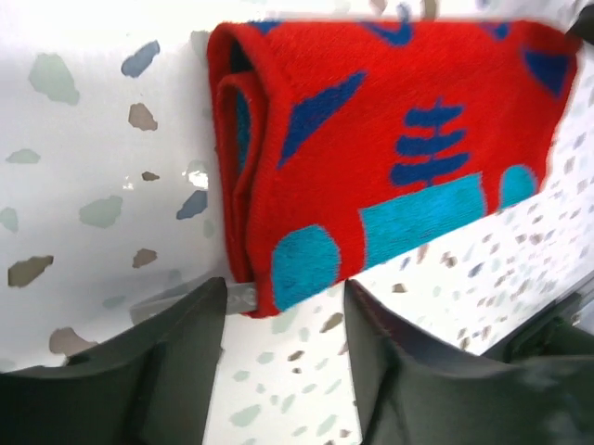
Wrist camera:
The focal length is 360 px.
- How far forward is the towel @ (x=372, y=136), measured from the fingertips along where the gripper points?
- 6.9 cm.
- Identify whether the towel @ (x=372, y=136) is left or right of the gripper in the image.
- Right.
